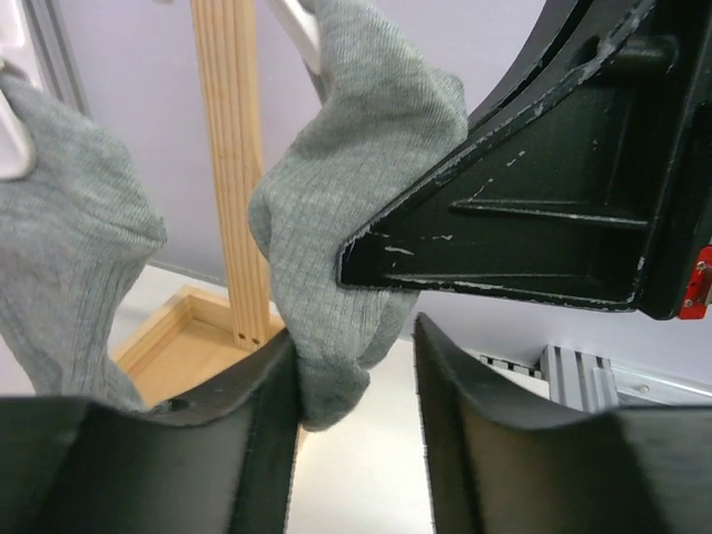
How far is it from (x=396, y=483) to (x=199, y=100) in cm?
52.2

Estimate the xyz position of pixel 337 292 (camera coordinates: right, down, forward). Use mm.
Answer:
(-7, 6, 121)

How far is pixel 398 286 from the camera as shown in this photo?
11.8 cm

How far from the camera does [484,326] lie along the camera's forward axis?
649 millimetres

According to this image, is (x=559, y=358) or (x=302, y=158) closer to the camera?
(x=302, y=158)

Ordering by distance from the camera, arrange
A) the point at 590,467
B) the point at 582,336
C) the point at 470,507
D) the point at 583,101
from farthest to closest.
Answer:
the point at 582,336 → the point at 583,101 → the point at 470,507 → the point at 590,467

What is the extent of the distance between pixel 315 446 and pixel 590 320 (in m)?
0.404

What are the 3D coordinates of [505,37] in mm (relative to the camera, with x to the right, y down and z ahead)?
(141, -229, 426)

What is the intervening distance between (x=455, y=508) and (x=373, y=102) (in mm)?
94

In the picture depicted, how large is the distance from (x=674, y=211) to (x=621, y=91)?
3.2cm

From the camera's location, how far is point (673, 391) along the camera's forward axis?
1.947 ft

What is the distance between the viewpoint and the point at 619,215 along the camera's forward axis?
0.110 m

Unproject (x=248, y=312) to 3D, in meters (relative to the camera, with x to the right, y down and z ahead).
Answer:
(-0.137, 0.051, 0.526)

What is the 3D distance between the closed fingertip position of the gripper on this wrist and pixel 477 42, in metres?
0.396

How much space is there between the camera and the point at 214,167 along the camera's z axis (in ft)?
1.353

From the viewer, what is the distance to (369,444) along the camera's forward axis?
494 mm

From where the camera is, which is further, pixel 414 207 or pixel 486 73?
pixel 486 73

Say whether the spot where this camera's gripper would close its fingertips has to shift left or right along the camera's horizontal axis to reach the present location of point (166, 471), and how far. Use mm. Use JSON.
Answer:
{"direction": "left", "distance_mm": 22}

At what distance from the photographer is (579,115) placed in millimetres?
107

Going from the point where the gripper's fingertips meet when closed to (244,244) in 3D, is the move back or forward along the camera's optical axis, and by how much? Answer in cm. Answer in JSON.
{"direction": "forward", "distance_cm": 31.0}

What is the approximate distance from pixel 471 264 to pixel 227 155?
0.336 meters

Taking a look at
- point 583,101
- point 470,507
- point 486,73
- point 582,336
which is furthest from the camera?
point 582,336

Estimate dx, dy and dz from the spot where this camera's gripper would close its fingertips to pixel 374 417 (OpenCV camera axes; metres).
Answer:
(0.016, 0.158, 0.371)

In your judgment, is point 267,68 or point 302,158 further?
point 267,68

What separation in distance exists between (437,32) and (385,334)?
0.414 metres

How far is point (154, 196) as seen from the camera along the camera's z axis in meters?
0.678

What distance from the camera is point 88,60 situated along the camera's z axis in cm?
57.2
